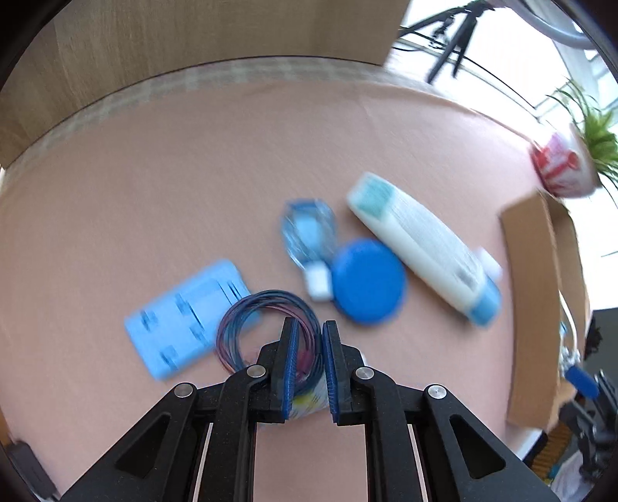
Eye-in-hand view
Going straight from the surface at <237, 286> to the surface at <272, 429> covers 95mm.
Looking at the surface at <348, 258> and the surface at <273, 377>, the camera sits closer to the surface at <273, 377>.
Seen from the camera, the surface at <237, 286> lies at a depth of 135mm.
The camera is separated from the surface at <128, 117> by 139mm.
The surface at <244, 199> has a depth from the camera of 150mm.
The depth of the surface at <220, 260> is 138mm.
